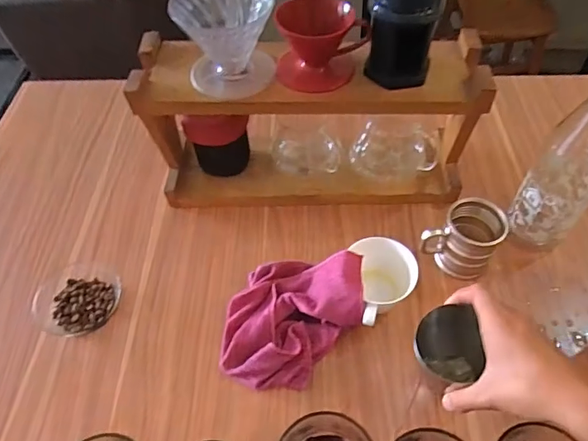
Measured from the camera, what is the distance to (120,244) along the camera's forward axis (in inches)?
26.66

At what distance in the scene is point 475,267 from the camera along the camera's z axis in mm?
599

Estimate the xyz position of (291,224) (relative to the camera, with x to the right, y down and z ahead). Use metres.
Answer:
(-0.003, 0.006, 0.685)

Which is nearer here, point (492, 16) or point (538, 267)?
point (538, 267)

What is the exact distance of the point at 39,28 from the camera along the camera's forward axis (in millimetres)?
1758

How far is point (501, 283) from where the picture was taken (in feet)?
2.00

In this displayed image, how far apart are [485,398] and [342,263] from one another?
0.23 meters

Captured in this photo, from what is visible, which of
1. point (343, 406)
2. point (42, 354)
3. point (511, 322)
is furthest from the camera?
point (42, 354)

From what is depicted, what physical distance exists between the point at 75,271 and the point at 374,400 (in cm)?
43.7

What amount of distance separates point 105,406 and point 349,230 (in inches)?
14.93

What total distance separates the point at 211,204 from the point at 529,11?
1.87 meters

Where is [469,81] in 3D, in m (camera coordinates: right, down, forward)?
(0.216, -0.171, 0.556)

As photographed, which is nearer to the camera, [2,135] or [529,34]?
[2,135]

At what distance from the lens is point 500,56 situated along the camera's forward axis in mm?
2460

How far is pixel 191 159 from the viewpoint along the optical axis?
739 millimetres

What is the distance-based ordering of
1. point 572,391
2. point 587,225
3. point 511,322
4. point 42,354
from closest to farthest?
point 572,391 → point 511,322 → point 42,354 → point 587,225

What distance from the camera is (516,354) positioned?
378 mm

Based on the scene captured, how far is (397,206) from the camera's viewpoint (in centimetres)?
69.3

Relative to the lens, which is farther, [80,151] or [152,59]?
[80,151]

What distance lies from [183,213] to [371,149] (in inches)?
11.60

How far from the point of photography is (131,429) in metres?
0.53

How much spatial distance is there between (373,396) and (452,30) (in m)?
2.02

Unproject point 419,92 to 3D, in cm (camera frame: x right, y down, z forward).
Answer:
(15.9, -16.1, 57.3)
